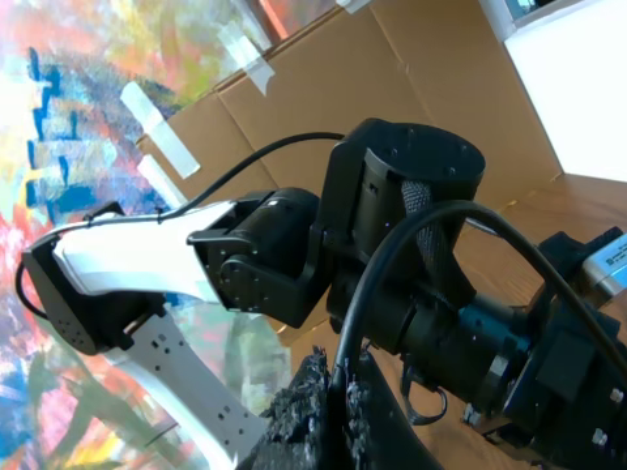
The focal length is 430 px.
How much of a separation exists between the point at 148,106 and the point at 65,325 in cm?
66.1

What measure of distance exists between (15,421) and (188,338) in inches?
19.55

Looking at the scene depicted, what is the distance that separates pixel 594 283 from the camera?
0.696 feet

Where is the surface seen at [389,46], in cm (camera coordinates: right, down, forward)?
(16.6, -40.8, 90.6)

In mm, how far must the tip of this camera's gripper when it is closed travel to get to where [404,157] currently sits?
121

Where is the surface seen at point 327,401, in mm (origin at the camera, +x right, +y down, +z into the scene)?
(3, 30, 76)

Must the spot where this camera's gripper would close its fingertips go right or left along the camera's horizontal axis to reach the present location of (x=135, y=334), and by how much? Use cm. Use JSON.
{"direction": "left", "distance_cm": 17.5}

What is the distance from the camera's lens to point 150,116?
93.0 cm

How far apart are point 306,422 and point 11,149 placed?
109.4 cm

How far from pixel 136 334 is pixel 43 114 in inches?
28.68

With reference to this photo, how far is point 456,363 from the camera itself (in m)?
0.21

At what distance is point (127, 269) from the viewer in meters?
0.32

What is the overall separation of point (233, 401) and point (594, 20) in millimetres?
801

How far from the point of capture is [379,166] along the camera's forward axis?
186 millimetres

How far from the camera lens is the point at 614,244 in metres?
0.22

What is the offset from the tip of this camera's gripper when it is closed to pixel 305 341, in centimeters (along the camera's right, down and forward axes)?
(-2.3, 22.3, 93.3)

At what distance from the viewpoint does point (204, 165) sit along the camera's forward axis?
0.96 m

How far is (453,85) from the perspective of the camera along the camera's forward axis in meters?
0.93

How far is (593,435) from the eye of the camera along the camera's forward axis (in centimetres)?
17.9

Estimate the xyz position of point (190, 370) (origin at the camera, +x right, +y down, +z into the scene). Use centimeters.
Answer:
(-12.8, 14.1, 44.6)

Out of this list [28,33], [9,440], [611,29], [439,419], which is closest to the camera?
[439,419]

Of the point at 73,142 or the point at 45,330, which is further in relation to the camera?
the point at 45,330

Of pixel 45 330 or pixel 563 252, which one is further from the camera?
pixel 45 330

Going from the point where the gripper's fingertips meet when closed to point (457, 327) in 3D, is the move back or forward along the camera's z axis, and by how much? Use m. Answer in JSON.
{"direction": "forward", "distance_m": 0.116}

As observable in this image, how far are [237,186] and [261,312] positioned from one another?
2.491 feet

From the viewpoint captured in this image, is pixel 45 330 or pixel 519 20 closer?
pixel 519 20

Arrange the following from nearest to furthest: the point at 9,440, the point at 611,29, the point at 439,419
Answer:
1. the point at 439,419
2. the point at 611,29
3. the point at 9,440
